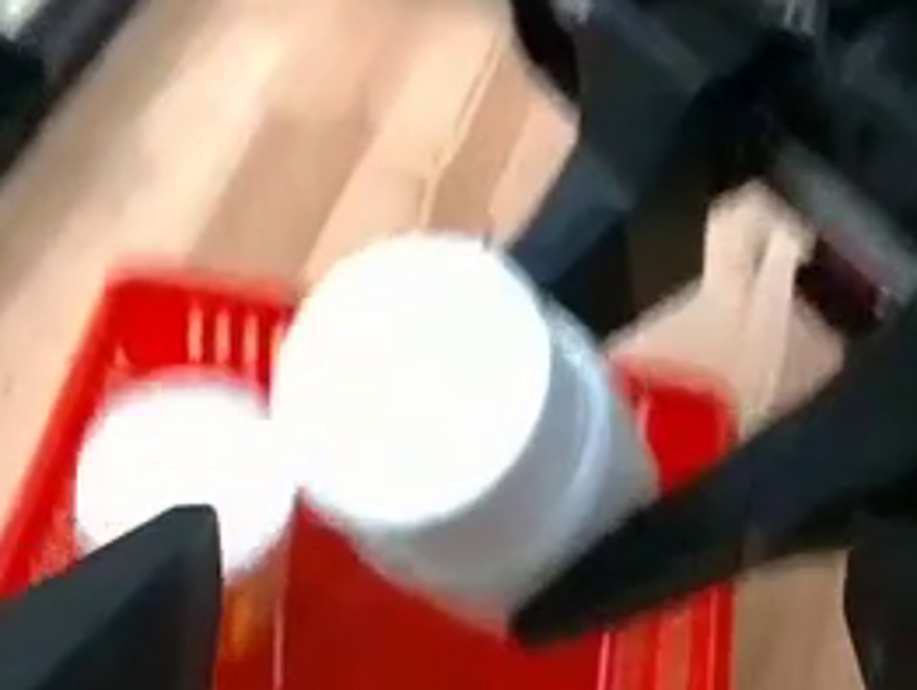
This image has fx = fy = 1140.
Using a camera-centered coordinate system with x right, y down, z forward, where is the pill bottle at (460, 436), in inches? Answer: (0.1, 0.3, 5.1)
